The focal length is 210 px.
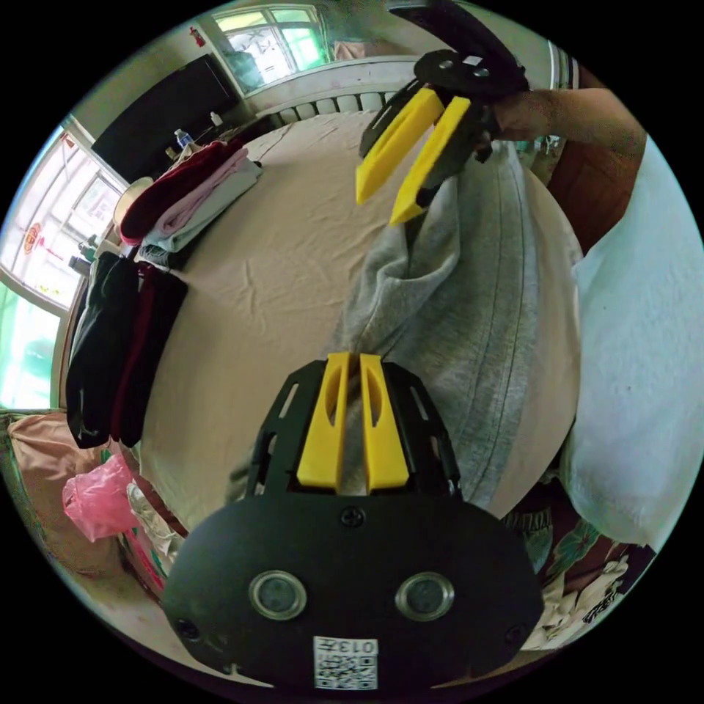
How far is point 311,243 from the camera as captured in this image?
1.117ft

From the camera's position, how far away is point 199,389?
0.33 meters

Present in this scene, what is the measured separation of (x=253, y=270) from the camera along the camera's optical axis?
0.35m

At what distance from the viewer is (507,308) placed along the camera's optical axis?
9.04 inches

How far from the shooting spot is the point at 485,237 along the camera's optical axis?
25.0 cm

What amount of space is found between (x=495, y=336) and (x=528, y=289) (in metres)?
0.10

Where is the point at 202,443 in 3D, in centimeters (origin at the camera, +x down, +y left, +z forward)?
(15.8, 28.6, 30.2)

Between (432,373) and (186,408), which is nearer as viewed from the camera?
(432,373)

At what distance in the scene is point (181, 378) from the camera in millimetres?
341

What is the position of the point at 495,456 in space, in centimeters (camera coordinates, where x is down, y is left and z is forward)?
(11.2, -16.0, 18.7)

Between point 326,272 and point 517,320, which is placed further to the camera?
point 326,272

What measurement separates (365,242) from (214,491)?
52.4 centimetres

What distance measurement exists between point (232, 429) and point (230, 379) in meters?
0.08

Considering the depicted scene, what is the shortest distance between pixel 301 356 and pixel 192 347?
268 mm

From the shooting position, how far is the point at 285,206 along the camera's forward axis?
0.39 m

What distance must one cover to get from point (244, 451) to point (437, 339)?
330mm

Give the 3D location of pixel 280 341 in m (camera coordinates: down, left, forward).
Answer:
(-0.027, 0.116, 0.306)

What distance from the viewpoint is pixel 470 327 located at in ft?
0.77

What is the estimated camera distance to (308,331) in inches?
11.80

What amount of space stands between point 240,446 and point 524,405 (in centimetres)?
42.7
